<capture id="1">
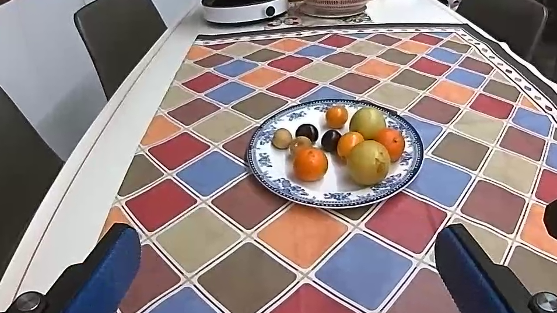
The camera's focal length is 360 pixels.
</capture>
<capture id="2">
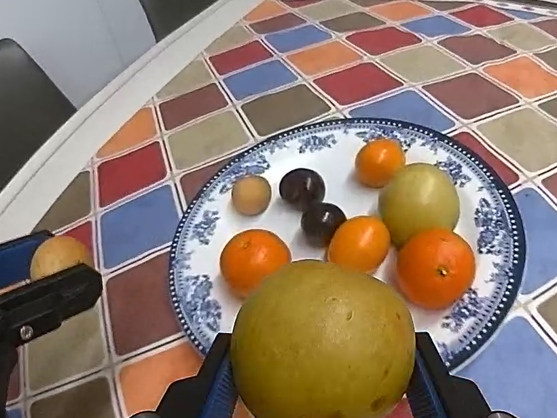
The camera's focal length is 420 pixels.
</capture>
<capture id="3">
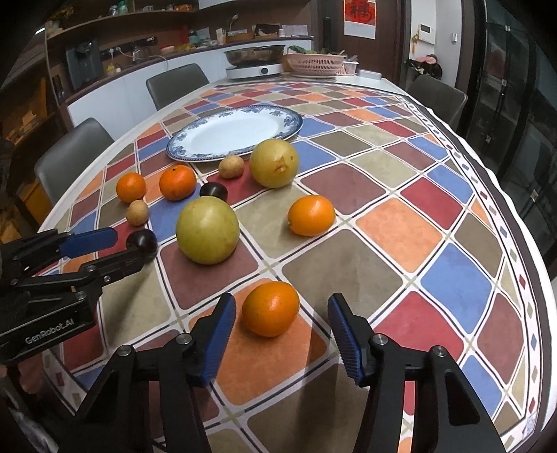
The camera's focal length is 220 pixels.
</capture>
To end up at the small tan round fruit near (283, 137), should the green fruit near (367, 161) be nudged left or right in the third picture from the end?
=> Left
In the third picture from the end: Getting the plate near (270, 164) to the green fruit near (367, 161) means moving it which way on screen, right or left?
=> Right
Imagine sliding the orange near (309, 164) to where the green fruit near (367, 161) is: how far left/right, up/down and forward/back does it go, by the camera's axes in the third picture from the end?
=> Right 61 mm, up 5 mm, back 20 mm
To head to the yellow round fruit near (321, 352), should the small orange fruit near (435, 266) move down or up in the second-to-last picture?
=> Down
